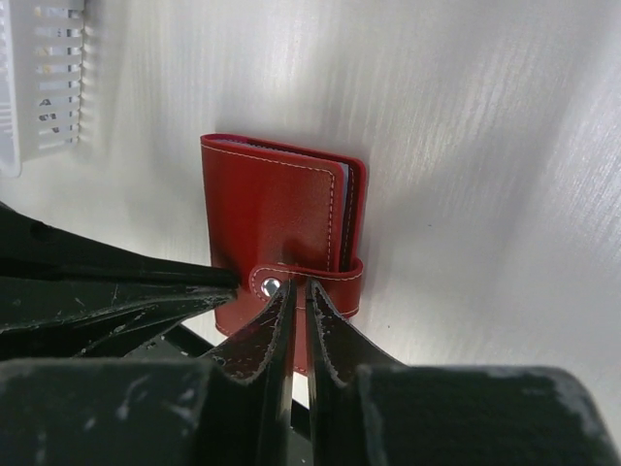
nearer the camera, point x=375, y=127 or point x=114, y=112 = point x=375, y=127
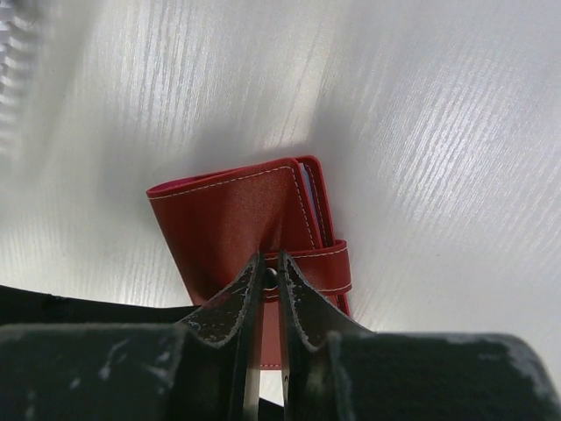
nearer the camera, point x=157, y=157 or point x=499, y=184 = point x=499, y=184
